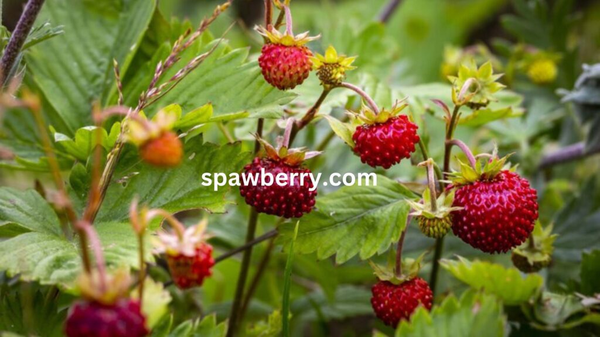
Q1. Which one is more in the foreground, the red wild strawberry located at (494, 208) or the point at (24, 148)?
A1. red wild strawberry located at (494, 208)

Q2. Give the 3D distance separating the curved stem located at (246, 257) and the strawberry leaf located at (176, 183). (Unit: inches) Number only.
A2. 1.1

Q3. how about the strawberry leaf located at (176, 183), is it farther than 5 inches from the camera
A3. yes

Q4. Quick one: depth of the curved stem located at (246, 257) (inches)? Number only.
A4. 8.1

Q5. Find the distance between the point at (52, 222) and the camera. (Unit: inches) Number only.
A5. 7.1

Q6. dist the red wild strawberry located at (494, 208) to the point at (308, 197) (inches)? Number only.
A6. 1.2

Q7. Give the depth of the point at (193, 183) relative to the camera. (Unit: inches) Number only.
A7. 7.3

